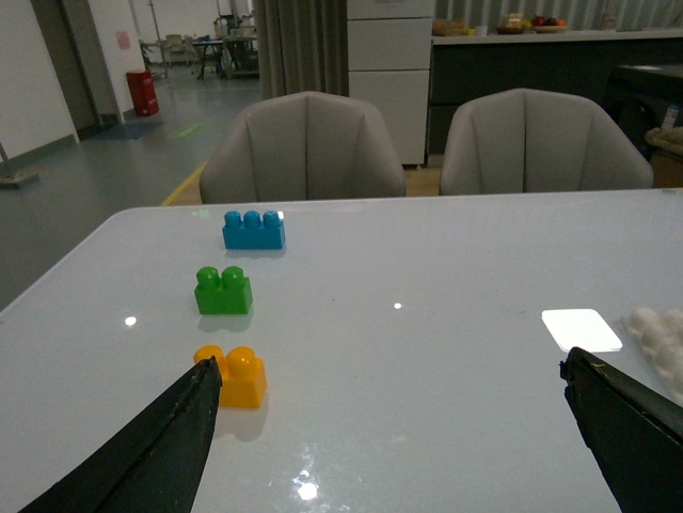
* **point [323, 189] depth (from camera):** 106.2 cm.
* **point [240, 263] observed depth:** 66.9 cm.
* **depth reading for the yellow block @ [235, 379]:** 39.9 cm.
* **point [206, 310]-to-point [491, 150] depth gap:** 47.2 cm.
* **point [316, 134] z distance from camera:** 104.0 cm.
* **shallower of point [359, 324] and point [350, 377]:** Point [350, 377].
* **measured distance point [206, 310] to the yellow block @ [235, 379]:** 17.1 cm.
